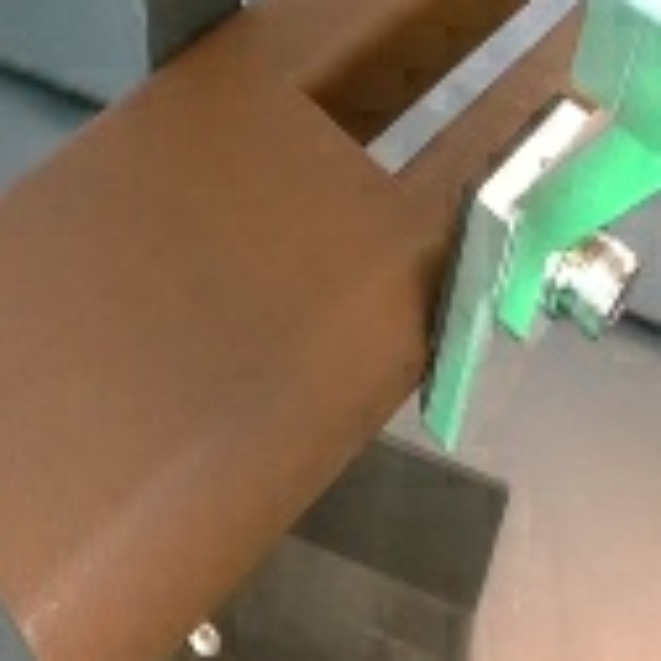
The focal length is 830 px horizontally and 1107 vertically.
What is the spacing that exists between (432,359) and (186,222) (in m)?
0.045

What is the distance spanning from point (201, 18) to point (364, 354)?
64 mm

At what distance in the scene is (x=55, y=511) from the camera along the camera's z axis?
4.29 inches

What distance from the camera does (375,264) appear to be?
134 mm

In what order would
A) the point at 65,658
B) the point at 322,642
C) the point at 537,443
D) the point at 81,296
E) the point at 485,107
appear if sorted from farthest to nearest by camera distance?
1. the point at 537,443
2. the point at 322,642
3. the point at 485,107
4. the point at 81,296
5. the point at 65,658

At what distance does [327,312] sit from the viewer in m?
0.129

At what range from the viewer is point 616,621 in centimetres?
34.1

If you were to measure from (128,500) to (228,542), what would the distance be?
17 mm

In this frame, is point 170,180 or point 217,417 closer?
point 217,417

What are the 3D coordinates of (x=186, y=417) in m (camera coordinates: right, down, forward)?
(-0.021, 0.009, 0.118)

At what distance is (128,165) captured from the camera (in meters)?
0.142

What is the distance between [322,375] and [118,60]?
0.330 m

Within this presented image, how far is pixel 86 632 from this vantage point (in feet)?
0.346

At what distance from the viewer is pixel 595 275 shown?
0.114 metres

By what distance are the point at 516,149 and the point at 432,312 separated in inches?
1.24

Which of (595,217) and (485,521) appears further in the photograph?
(485,521)

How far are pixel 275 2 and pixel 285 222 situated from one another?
0.047 meters

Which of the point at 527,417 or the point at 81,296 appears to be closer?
the point at 81,296

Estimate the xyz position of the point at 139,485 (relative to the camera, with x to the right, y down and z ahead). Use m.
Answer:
(-0.027, 0.016, 0.112)

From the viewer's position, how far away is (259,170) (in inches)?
5.66

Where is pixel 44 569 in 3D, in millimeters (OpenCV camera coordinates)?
(-38, 24, 104)

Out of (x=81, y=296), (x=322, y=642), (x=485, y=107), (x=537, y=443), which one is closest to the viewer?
(x=81, y=296)

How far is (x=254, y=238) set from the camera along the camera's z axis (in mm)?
136
